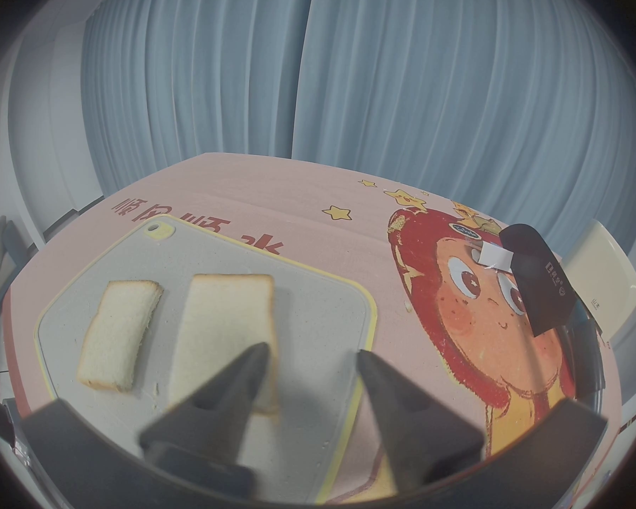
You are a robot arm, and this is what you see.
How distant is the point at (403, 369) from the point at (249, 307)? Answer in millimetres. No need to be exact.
110 millimeters
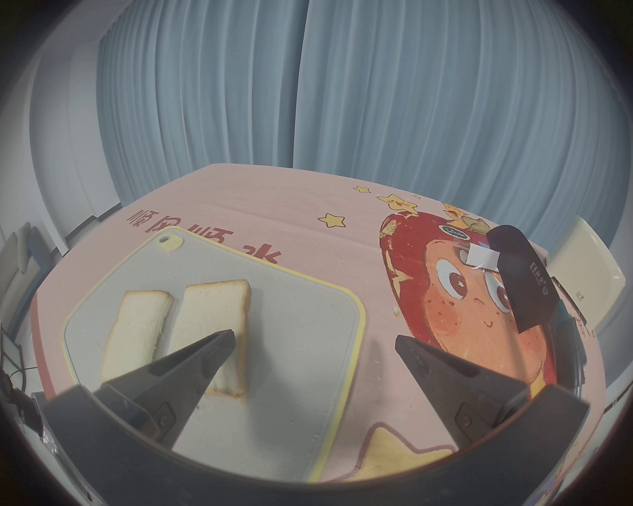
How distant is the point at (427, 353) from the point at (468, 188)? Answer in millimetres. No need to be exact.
1050 millimeters
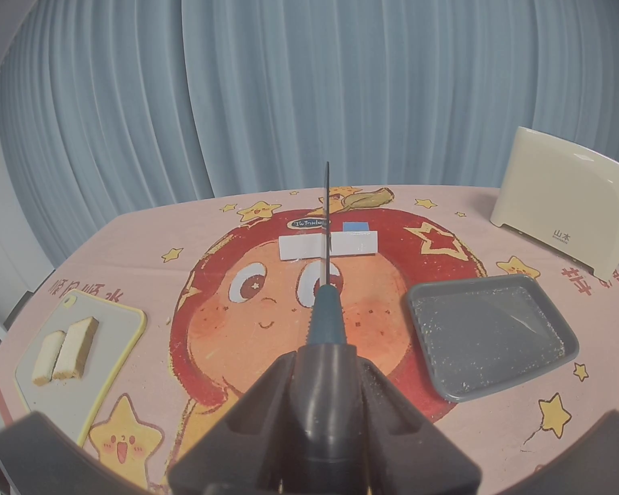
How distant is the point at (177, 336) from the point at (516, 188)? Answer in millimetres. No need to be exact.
462 millimeters
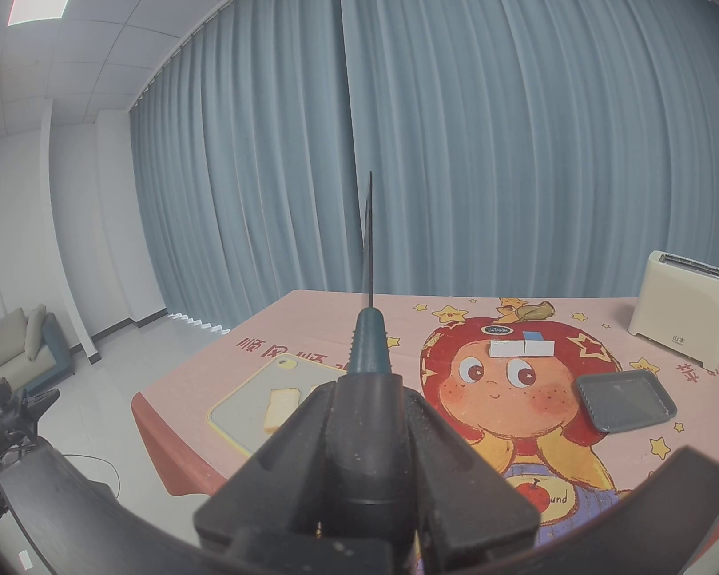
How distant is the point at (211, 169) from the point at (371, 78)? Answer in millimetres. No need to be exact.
1342 millimeters
